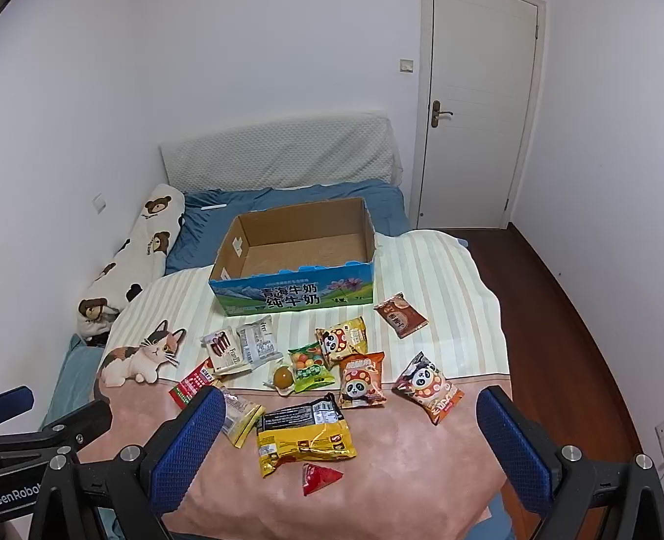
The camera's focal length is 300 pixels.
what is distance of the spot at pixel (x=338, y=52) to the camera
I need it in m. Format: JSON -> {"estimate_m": 1.33}
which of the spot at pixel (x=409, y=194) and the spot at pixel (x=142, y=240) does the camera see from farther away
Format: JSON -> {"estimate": "spot at pixel (x=409, y=194)"}
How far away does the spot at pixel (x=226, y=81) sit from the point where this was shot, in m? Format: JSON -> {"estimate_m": 1.38}
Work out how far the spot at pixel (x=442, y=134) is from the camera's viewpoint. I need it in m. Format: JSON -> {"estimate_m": 1.64}
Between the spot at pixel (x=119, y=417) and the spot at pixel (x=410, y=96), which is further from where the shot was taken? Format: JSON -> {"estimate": "spot at pixel (x=410, y=96)"}
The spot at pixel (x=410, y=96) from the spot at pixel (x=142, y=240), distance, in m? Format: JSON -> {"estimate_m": 1.58}
